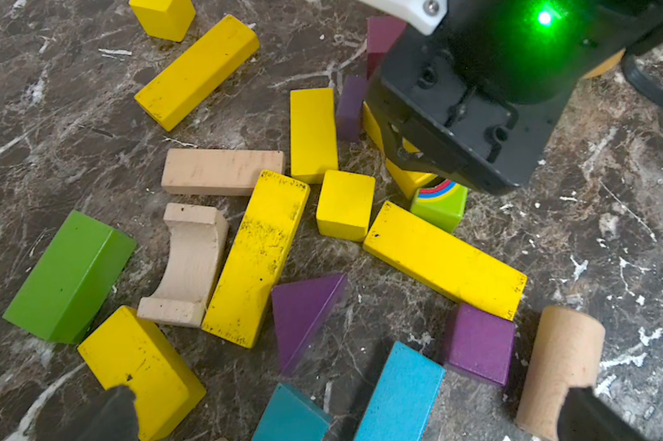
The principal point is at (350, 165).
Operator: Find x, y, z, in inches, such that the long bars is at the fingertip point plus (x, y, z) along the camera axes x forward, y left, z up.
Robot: [5.8, -2.2, 0.1]
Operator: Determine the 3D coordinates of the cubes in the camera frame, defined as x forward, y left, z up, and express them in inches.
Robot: [11.8, 5.2, 4.3]
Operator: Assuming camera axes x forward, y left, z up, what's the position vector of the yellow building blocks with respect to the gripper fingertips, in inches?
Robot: [5.6, 2.0, 0.1]
